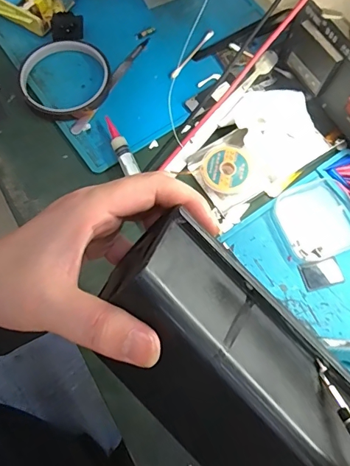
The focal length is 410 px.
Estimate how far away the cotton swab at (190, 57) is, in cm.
41.7
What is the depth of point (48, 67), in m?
0.390
